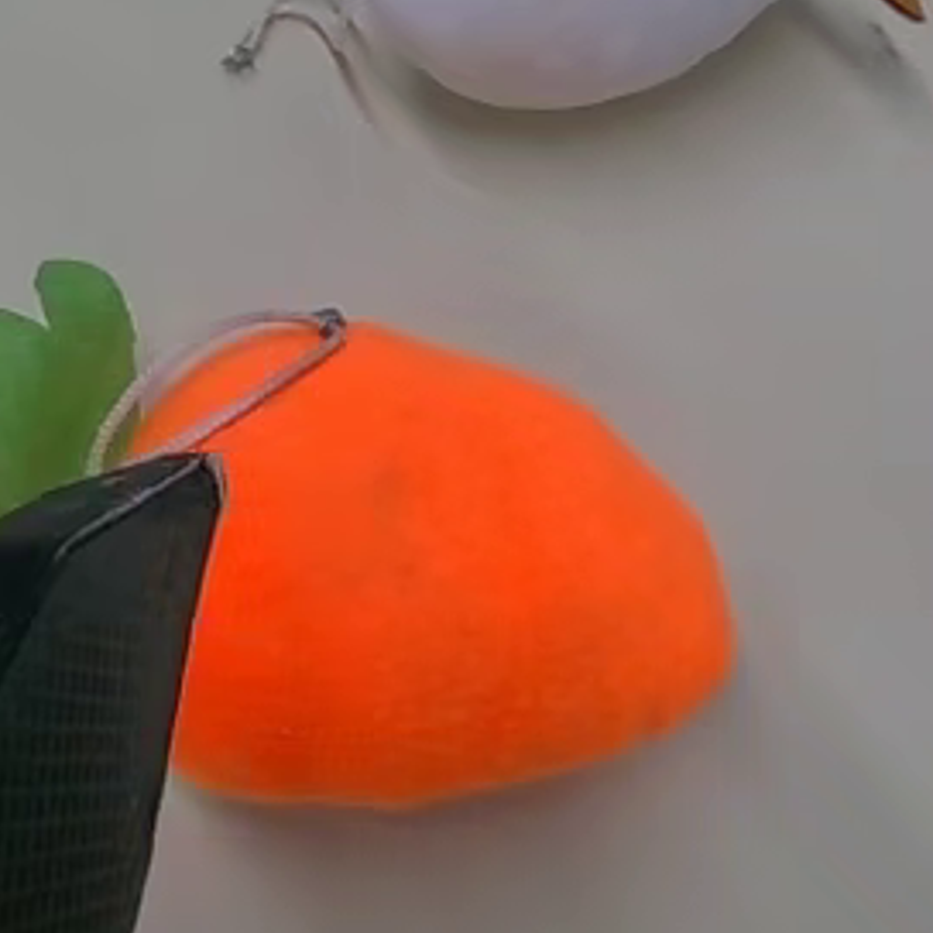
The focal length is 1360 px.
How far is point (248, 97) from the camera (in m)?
0.250
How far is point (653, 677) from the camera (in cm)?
18.0
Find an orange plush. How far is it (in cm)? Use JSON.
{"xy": [461, 598], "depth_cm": 16.5}
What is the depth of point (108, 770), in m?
0.079
